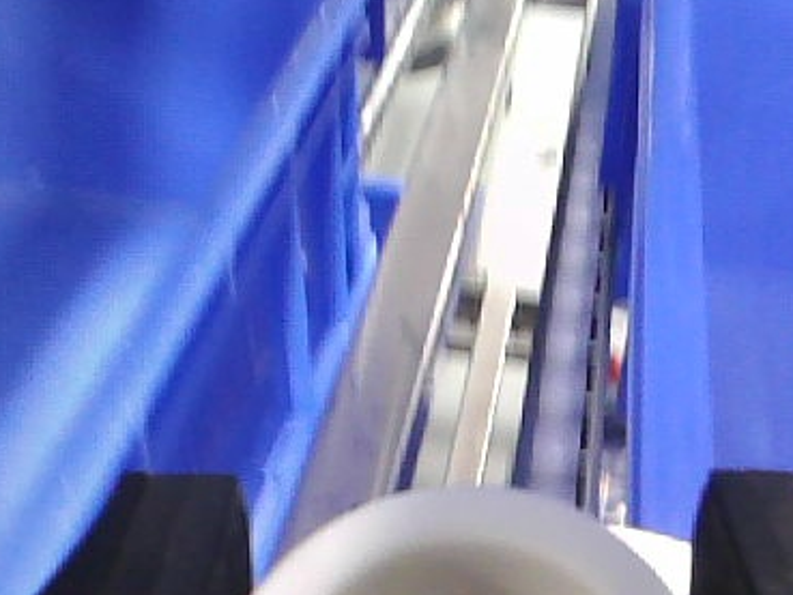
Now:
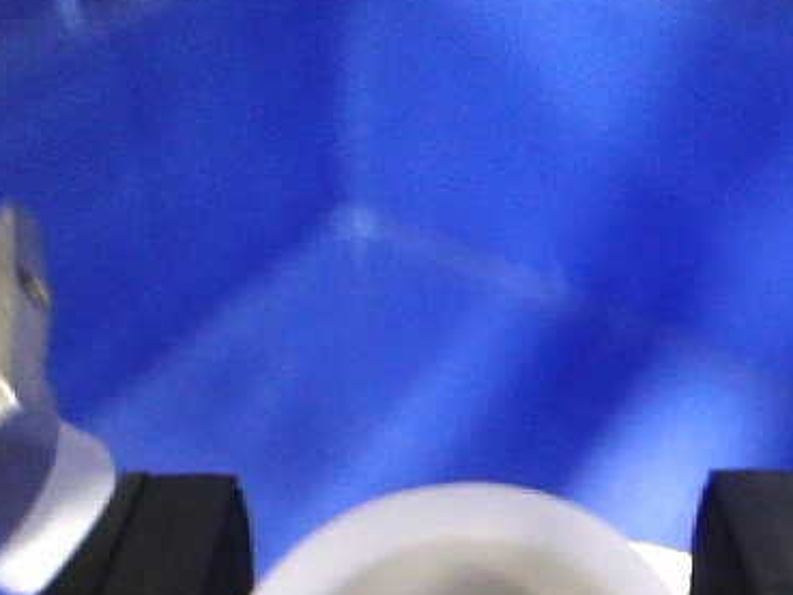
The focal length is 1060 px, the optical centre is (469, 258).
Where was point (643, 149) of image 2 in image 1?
[52, 46]
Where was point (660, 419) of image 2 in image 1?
[124, 254]
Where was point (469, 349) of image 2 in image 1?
out of view
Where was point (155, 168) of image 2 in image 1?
out of view
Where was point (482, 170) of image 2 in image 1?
out of view
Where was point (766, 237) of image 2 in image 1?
[167, 94]
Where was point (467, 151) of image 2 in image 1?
out of view
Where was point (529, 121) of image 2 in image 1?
out of view
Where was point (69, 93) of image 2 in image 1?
out of view
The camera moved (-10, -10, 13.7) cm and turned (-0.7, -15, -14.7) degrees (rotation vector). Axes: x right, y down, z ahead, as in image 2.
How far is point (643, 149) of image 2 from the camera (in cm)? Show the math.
Match in image 1: (52, 46)
Lens distortion: small
Corrected for the turn = (52, 46) rotated by (0.7, 15, 14.7) degrees = (409, -14)
Parallax in x = 409 - 643 = -234 px
Pixels from centre = 409 - 469 = -60 px
Depth = (focal length * move right - pixels from centre * move ahead) / parallax = (1060 * (-10) - (-60) * 13.7) / (-234) = (-10600 - (-822)) / (-234) = -9778 / (-234) = 41.8 cm
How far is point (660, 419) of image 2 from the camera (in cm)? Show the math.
Match in image 1: (124, 254)
Lens distortion: small
Corrected for the turn = (124, 254) rotated by (0.7, 15, 14.7) degrees = (423, 193)
Parallax in x = 423 - 660 = -237 px
Pixels from centre = 423 - 469 = -46 px
Depth = (focal length * move right - pixels from centre * move ahead) / parallax = (1060 * (-10) - (-46) * 13.7) / (-237) = (-10600 - (-630.2)) / (-237) = -9969.8 / (-237) = 42.1 cm
